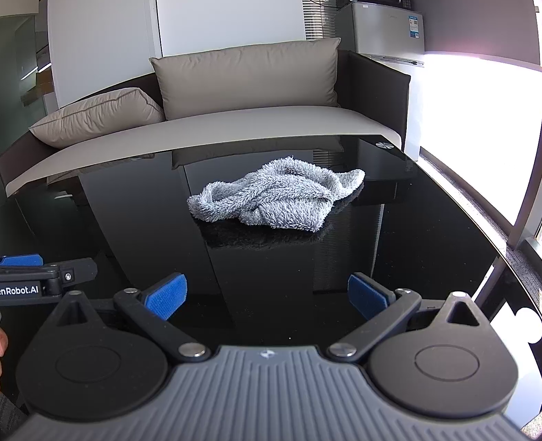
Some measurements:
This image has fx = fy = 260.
The direct distance between the glossy black table near (269,290) and the fluffy grey towel near (278,195) works out to eleven centimetres.
Of the fluffy grey towel near (278,195) and the glossy black table near (269,290), the one nearer the lens is the glossy black table.
The z-distance from the camera to the surface at (475,260) is twenty-one centimetres.
In this image, the depth of the surface at (308,147) is roughly fifty-two centimetres.
The range from the camera to the surface at (316,110) is one hundred fourteen centimetres.
In this image, the surface at (266,222) is behind the surface at (243,317) by roughly nine centimetres.
The surface at (370,251) sits twenty-four centimetres from the camera.
The estimated depth of the surface at (305,27) from the camera is one hundred thirty-two centimetres.
